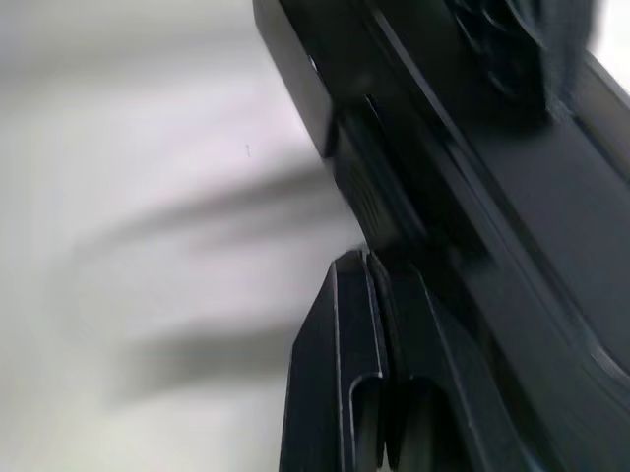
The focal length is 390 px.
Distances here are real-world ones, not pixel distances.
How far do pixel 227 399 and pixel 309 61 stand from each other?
0.287ft

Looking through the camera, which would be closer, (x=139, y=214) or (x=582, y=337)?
(x=582, y=337)

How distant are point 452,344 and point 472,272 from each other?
0.71 inches

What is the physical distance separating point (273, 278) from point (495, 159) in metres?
0.063

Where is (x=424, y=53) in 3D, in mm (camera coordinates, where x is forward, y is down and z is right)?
(93, -44, 27)

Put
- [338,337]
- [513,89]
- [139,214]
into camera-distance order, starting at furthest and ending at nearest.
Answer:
[139,214] → [513,89] → [338,337]

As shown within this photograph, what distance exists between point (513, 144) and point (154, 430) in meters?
0.106

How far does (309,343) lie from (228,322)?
0.154 ft

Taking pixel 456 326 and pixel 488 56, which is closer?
pixel 456 326

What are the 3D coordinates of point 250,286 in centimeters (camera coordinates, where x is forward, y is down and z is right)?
(10.7, 1.4, -1.7)

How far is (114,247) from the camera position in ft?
0.359

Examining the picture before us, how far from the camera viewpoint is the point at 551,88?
82 millimetres

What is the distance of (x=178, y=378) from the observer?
0.098 m

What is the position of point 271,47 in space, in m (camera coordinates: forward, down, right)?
(0.129, -0.063, -0.013)

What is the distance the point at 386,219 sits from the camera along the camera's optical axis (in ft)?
0.279

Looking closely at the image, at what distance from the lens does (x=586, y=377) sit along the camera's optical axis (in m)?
0.065

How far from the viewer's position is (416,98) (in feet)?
0.289

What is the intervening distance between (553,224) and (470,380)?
0.040m

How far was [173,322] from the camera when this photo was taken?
0.103 m

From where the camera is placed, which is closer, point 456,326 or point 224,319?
point 456,326

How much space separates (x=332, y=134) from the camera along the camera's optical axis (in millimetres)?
99

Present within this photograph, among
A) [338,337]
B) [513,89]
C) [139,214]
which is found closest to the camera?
[338,337]

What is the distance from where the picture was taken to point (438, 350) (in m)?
0.060
